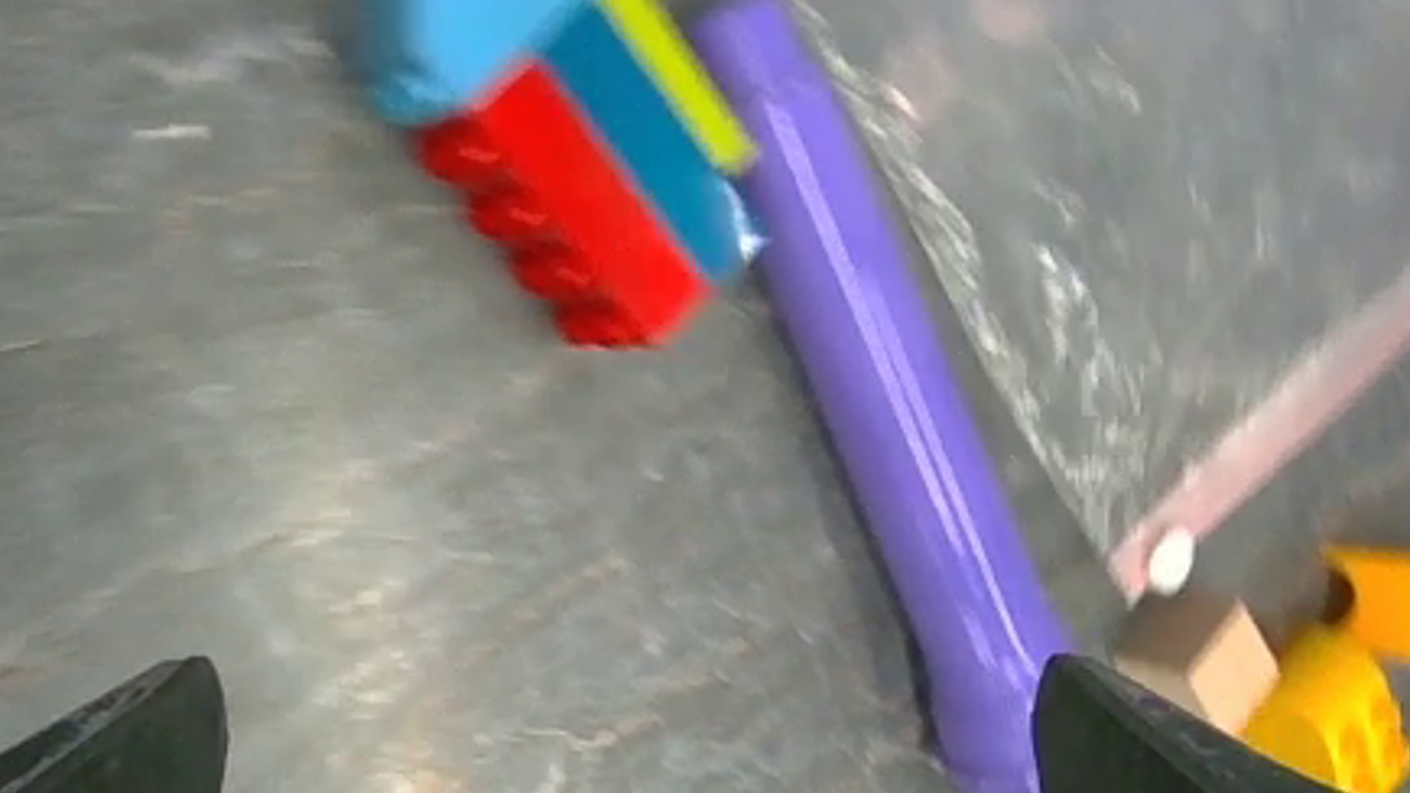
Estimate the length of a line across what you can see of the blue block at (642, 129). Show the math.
Physical span ≈ 6.2 cm
Edges: (566, 27), (743, 263)
Span in the image = √((743 - 566)² + (263 - 27)²) = 295 px
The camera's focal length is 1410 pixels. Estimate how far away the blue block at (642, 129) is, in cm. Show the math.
Depth = focal length · physical span / span in the image = 1410 · 6.2 / 295 = 29.6 cm
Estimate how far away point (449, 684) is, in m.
0.322
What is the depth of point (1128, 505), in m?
0.423
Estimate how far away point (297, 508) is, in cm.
29.9
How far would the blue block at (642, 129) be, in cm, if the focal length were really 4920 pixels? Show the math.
Depth = focal length · physical span / span in the image = 4920 · 6.2 / 295 = 103.4 cm
